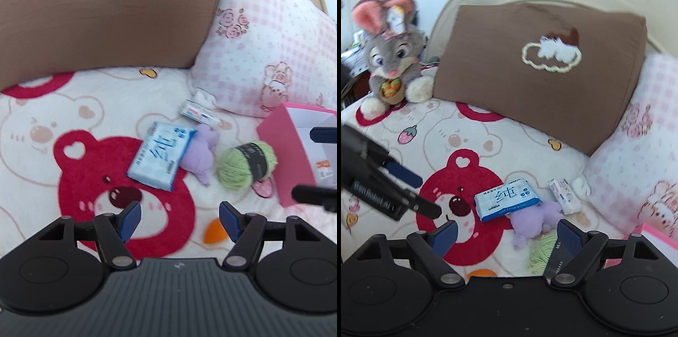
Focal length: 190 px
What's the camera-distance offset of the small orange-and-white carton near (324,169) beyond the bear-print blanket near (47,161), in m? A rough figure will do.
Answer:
Approx. 0.11 metres.
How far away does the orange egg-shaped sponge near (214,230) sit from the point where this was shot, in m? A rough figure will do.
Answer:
Approx. 0.30 metres.
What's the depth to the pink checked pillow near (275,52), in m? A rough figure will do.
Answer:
Approx. 0.34 metres.
